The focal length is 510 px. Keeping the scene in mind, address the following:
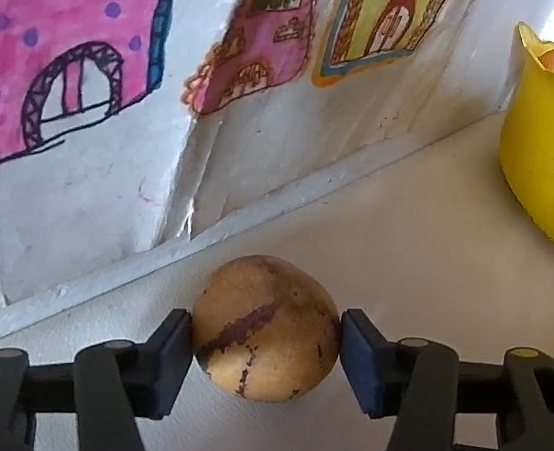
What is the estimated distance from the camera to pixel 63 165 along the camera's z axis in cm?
10.7

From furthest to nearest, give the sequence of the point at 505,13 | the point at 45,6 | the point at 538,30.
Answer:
the point at 538,30 > the point at 505,13 > the point at 45,6

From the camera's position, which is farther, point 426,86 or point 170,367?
point 426,86

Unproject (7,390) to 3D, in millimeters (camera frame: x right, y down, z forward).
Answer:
(-48, 30, 78)

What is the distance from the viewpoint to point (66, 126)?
10.2 centimetres

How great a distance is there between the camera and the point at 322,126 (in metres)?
0.191

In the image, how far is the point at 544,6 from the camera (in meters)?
0.324

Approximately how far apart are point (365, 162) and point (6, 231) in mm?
202

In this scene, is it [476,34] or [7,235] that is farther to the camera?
[476,34]

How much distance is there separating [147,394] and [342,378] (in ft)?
0.334

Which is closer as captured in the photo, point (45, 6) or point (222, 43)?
point (45, 6)

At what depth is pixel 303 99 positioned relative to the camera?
0.545 feet

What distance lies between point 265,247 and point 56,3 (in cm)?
14.9

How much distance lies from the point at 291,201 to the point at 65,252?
12.9 cm

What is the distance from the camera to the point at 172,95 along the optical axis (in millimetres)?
116

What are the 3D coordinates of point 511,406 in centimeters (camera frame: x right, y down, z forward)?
(4.3, 3.4, 8.2)

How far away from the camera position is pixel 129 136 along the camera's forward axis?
0.116m

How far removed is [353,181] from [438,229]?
2.18 inches

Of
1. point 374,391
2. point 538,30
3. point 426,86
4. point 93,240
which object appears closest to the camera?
point 374,391

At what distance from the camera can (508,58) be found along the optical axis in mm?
344

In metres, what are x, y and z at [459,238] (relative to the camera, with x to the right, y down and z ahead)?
(0.104, 0.008, 0.276)

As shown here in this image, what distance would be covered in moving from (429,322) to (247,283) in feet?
0.380

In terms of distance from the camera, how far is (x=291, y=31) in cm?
13.5
